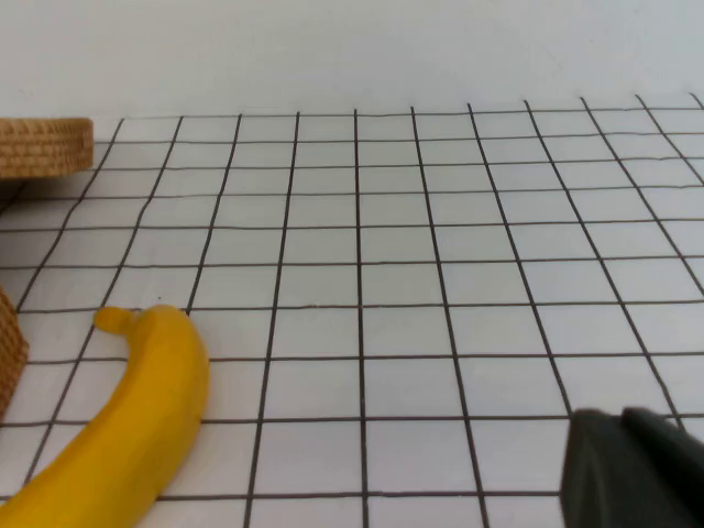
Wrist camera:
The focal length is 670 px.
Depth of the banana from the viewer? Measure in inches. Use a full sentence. Seen from the camera, the banana lies at a depth of 11 inches.
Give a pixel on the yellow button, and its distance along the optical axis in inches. This image doesn't seem to have a yellow button in it.
